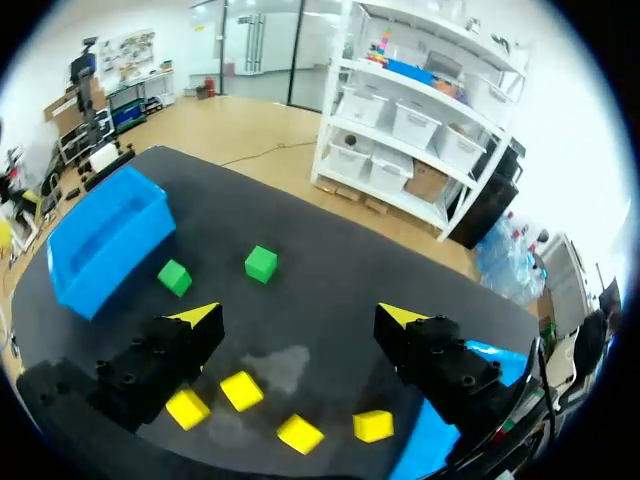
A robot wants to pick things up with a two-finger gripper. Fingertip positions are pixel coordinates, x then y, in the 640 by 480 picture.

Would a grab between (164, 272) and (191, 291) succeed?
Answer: Yes

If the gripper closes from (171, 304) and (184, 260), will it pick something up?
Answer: Yes

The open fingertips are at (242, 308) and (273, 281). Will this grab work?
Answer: No

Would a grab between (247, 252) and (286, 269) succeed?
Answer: Yes

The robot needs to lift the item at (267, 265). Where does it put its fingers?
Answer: [[238, 255], [286, 281]]

